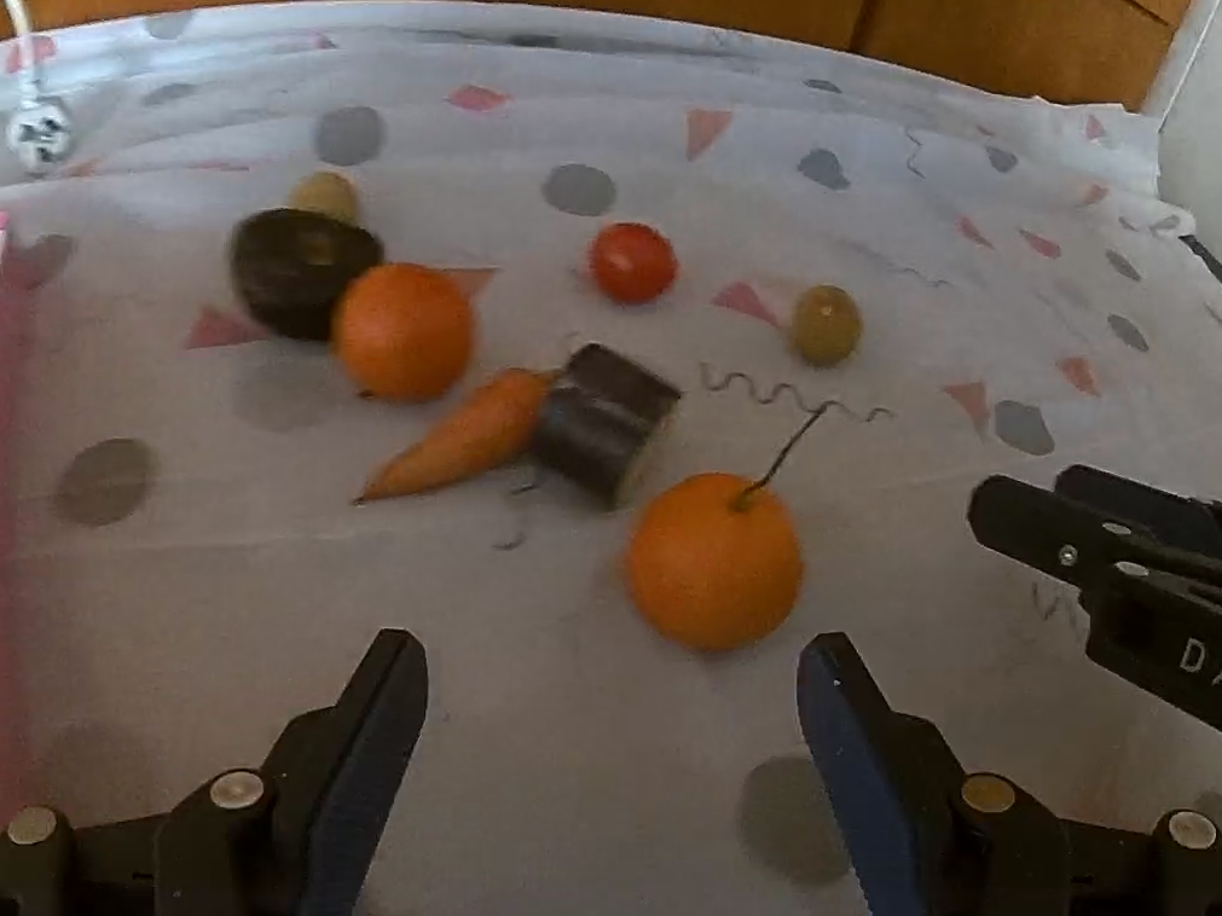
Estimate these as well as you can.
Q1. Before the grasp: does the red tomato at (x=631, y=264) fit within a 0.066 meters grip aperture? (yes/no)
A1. yes

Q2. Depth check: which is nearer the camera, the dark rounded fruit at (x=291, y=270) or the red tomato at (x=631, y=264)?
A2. The dark rounded fruit is closer to the camera.

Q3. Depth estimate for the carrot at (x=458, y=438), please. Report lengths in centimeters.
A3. The depth is 18.6 centimeters.

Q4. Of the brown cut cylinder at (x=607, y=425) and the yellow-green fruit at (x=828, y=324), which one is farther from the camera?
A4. Farther: the yellow-green fruit

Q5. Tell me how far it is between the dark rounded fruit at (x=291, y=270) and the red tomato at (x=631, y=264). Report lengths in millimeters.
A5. Straight line: 112 millimeters.

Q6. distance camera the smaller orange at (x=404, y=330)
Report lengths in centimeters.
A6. I'd say 18.5 centimeters.

